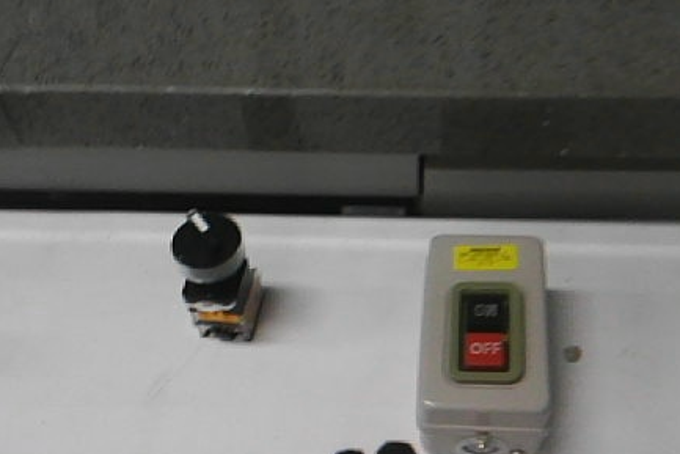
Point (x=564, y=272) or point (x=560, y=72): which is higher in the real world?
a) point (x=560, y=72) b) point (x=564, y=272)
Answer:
a) point (x=560, y=72)
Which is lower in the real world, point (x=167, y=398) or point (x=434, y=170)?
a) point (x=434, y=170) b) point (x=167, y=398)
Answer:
b) point (x=167, y=398)
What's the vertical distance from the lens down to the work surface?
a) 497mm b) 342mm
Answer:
b) 342mm
